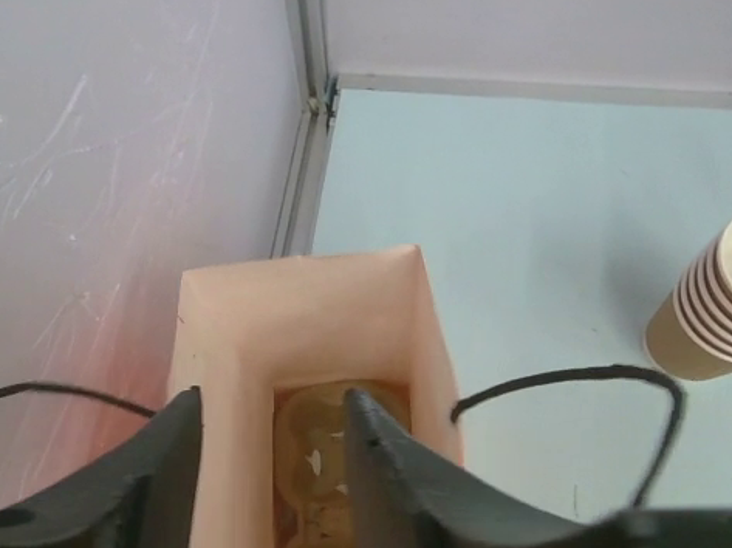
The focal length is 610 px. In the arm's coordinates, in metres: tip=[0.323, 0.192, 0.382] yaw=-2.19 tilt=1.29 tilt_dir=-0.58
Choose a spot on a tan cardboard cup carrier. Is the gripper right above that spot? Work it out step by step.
Tan cardboard cup carrier: at (249, 315)
Going straight down, the gripper lands at: (352, 532)
Error right in the picture ≈ -0.043 m
Error up in the picture ≈ 0.107 m
Picture right, in the arm's axes = (cos(yaw), sin(yaw)) = (cos(-2.19), sin(-2.19)) = (-0.580, -0.814)
Picture up, in the arm's axes = (-sin(yaw), cos(yaw)) = (0.814, -0.580)
Move = error right × picture right + error up × picture up = -0.043 × (-0.580, -0.814) + 0.107 × (0.814, -0.580) = (0.112, -0.027) m
Target = tip + move = (0.323, 0.192) + (0.112, -0.027) = (0.435, 0.165) m
Length of the move = √(0.112² + (-0.027)²) = 0.115 m
Lined up (within 0.02 m)? 0.115 ≥ 0.02, so no
